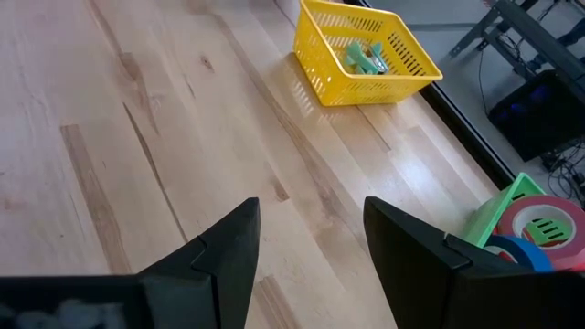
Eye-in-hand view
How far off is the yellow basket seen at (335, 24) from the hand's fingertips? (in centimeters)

Roughly 30 cm.

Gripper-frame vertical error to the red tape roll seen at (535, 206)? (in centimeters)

Go 8 cm down.

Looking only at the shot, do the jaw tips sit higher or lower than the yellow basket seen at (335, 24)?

The jaw tips are lower in the shot.

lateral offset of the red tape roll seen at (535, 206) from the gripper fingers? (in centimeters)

That's 22 cm right.

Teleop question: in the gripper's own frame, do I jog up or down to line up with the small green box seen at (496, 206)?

It's down in the gripper's frame.

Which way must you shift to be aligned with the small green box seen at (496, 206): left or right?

Going by the photo, right.

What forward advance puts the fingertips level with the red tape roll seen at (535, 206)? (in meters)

Approximately 0.15 m.

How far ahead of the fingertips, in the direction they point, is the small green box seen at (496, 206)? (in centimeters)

Roughly 14 cm.

